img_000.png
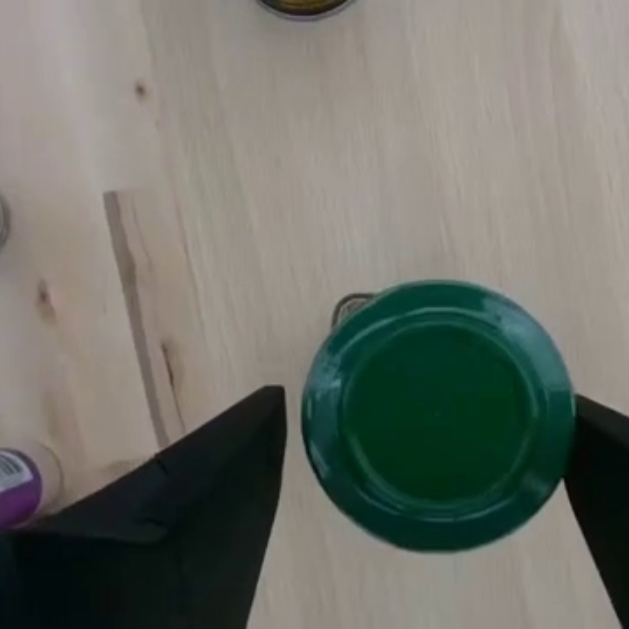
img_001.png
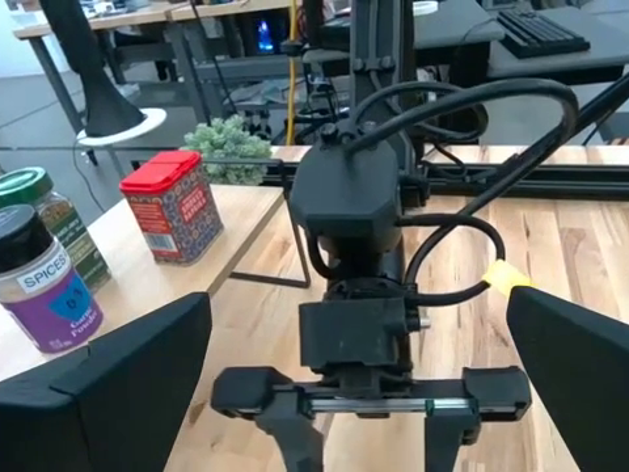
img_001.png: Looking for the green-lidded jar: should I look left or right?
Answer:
left
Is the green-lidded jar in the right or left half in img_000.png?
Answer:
right
